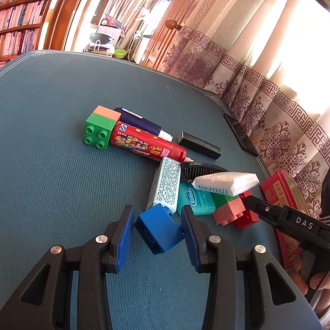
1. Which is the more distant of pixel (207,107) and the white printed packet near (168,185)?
pixel (207,107)
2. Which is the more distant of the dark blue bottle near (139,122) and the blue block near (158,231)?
dark blue bottle
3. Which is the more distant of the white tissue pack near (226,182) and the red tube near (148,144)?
red tube
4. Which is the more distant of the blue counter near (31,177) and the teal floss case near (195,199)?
teal floss case
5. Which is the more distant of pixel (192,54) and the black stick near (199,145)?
pixel (192,54)
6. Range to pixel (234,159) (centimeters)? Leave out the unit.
31.3
